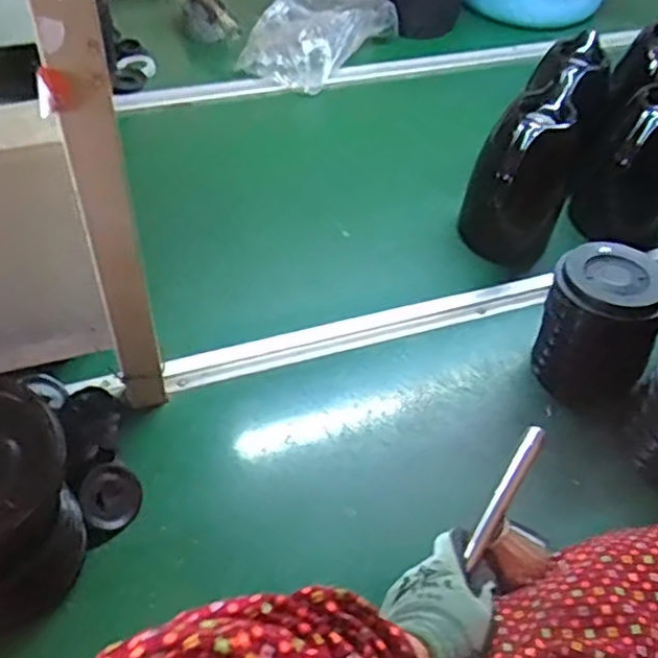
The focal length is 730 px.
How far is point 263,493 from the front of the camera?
2.516 ft

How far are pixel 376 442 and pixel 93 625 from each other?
0.33 m

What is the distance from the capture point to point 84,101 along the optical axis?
0.52 m

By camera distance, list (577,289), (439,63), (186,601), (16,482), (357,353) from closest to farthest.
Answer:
(16,482)
(186,601)
(577,289)
(357,353)
(439,63)

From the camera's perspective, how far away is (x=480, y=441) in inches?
31.70

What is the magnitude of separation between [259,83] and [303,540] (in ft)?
2.61

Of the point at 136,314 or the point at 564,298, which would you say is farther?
the point at 564,298

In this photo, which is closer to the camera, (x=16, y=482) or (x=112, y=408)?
(x=16, y=482)

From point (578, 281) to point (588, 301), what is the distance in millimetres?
27

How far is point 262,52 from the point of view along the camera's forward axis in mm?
1260

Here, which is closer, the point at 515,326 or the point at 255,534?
the point at 255,534

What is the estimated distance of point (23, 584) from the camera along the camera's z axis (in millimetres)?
634

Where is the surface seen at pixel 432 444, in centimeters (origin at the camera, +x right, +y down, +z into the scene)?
(11.4, 12.6, 79.9)

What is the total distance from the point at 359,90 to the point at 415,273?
0.41 metres

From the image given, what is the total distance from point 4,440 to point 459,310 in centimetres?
56.7

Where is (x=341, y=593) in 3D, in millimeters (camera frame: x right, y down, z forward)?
(8, 165, 454)

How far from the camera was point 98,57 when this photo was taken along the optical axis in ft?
1.64

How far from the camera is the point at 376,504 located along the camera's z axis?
759mm

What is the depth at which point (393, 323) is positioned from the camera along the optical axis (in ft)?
2.98

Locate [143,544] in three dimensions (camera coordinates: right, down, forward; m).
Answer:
(-0.178, 0.207, 0.705)

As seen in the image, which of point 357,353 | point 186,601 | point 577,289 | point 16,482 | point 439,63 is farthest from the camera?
point 439,63

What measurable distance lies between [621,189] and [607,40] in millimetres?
623

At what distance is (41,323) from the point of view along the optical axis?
2.387 feet
